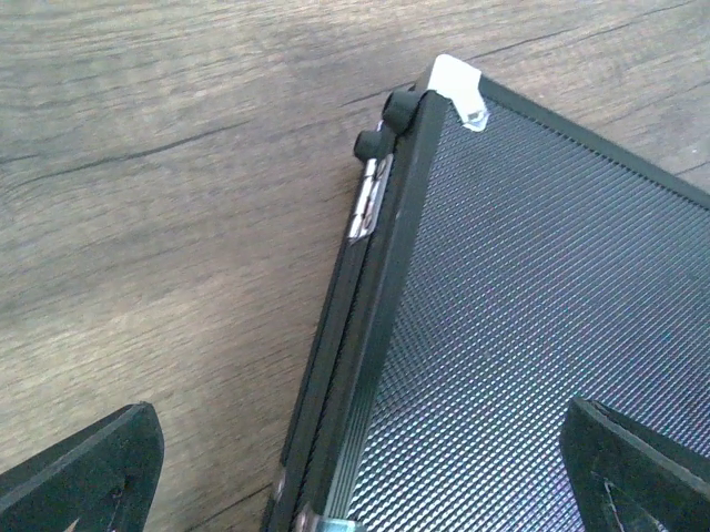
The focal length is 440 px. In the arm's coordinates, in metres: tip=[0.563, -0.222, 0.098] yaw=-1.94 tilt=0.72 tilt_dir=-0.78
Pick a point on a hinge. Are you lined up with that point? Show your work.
Hinge: at (375, 176)
Going straight down, the gripper lands at: (333, 416)
Offset right in the image ≈ 0.020 m
Offset up in the image ≈ 0.079 m
Image right, in the arm's axes = (cos(yaw), sin(yaw)) = (cos(-1.94), sin(-1.94)) = (-0.361, -0.933)
Image up, in the arm's axes = (-sin(yaw), cos(yaw)) = (0.933, -0.361)
Move = offset right × image right + offset up × image up = 0.020 × (-0.361, -0.933) + 0.079 × (0.933, -0.361) = (0.066, -0.047) m
New position = tip + move = (0.563, -0.222) + (0.066, -0.047) = (0.629, -0.269) m
Length of the move = √(0.066² + (-0.047)²) = 0.081 m
Lined up (within 0.02 m)? 0.081 ≥ 0.02, so no
